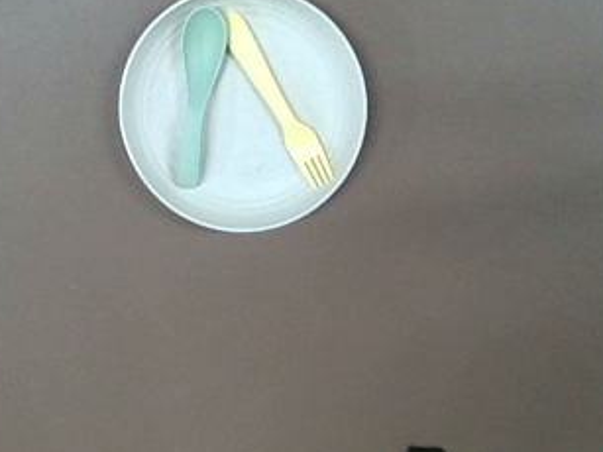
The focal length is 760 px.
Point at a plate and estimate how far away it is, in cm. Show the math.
Location: (254, 189)
Opposite edges: (118, 108), (366, 108)
Apparent size = 366 - 118 = 248 px
Actual size ≈ 20.2 cm
Depth = focal length * actual size / apparent size = 760 * 20.2 / 248 = 61.9 cm
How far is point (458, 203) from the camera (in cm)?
64.5
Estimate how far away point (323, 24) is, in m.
0.607
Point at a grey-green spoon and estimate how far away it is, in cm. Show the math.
Location: (207, 26)
Opposite edges: (198, 184), (205, 9)
Apparent size = sqrt((205 - 198)^2 + (184 - 9)^2) = 175 px
Actual size ≈ 14.3 cm
Depth = focal length * actual size / apparent size = 760 * 14.3 / 175 = 62.1 cm
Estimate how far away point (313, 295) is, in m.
0.666
